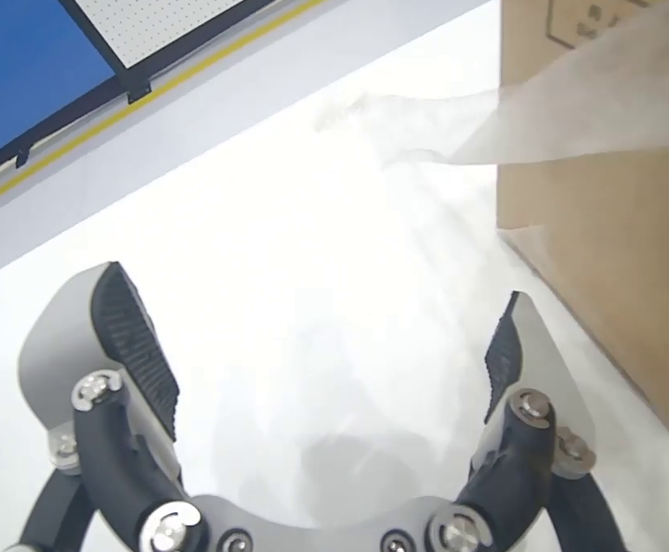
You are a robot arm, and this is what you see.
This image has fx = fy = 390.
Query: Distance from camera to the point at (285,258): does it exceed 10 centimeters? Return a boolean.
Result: True
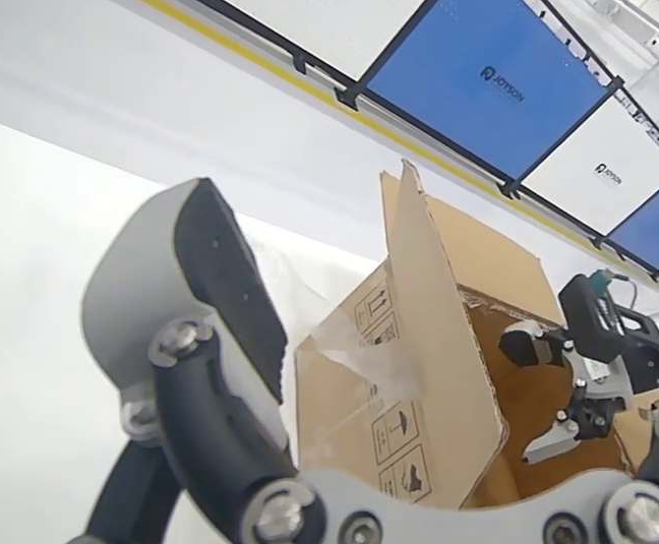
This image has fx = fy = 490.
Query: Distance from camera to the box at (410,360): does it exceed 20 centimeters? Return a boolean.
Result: True
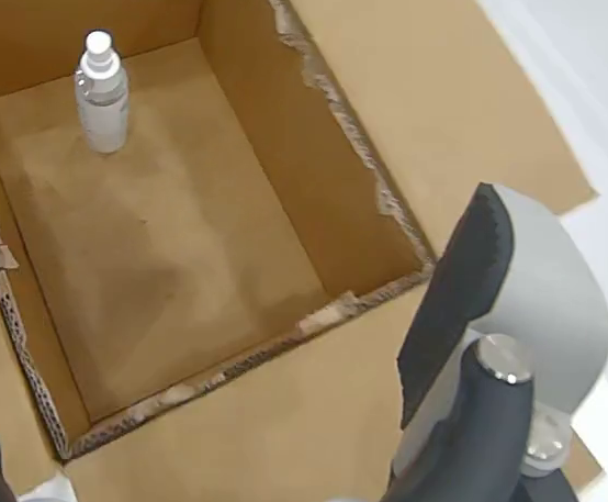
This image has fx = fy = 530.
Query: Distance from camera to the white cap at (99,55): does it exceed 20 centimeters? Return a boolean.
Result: True
